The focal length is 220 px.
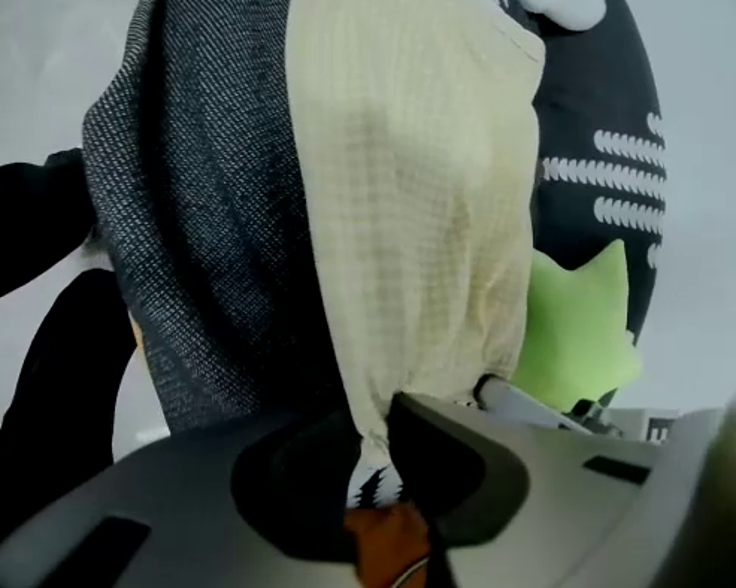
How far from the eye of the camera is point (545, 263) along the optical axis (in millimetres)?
277

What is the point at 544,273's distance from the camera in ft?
0.901

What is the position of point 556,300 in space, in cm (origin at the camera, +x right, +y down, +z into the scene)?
(26.5, 1.2, 26.4)

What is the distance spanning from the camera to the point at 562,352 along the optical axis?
259mm

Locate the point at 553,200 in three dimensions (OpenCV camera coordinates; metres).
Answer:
(0.354, -0.176, 0.339)

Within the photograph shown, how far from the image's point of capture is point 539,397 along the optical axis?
29.2 centimetres

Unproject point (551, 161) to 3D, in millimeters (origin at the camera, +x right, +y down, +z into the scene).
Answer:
(355, -253, 322)

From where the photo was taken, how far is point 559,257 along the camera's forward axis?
35.1cm

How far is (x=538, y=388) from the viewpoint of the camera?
288mm

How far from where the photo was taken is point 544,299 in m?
0.273

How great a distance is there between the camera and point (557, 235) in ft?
1.135

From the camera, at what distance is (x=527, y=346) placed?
0.295 meters
